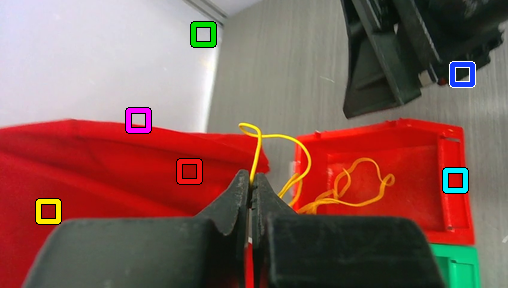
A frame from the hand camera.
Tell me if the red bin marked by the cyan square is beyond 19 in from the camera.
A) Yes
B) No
B)
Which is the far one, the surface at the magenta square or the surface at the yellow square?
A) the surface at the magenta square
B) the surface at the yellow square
A)
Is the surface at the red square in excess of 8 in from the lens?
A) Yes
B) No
A)
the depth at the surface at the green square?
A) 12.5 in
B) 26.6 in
B)
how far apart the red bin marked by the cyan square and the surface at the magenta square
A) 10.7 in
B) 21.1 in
B)
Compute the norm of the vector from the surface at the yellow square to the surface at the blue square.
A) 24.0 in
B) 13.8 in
B)
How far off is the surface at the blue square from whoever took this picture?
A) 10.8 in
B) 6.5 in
B)
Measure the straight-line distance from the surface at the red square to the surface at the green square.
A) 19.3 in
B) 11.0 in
A)
